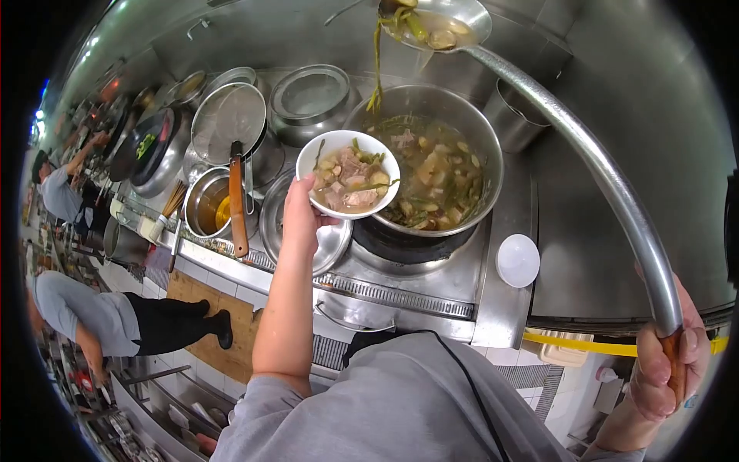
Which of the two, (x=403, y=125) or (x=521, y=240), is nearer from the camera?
(x=403, y=125)

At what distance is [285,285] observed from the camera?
1.078 ft

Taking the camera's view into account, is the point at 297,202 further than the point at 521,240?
No

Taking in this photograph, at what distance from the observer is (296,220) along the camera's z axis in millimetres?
321

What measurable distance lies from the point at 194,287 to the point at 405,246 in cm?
172.9

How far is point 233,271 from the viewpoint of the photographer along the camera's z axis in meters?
0.713

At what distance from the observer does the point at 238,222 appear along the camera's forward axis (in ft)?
1.708

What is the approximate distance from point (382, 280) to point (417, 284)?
0.122m

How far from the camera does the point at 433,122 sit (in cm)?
60.7

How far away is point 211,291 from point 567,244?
2.112 m

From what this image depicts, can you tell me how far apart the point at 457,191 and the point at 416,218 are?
13.2 centimetres

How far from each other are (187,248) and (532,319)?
1.319m

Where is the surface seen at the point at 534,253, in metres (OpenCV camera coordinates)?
(0.535, 0.089, 0.701)

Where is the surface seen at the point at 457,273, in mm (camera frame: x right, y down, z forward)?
(265, 158, 789)

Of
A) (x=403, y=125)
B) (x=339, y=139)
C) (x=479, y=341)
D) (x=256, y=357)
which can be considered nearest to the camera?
(x=256, y=357)

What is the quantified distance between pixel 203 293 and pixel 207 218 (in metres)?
1.159

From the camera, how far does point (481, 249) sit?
805 mm

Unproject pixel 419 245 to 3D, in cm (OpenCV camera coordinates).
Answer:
(11.2, 4.9, 68.8)

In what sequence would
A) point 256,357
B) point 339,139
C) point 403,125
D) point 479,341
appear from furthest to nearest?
point 479,341 → point 403,125 → point 339,139 → point 256,357

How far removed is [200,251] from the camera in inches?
28.07

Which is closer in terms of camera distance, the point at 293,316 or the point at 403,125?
the point at 293,316

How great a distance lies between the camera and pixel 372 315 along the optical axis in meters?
0.682

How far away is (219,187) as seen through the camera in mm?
686
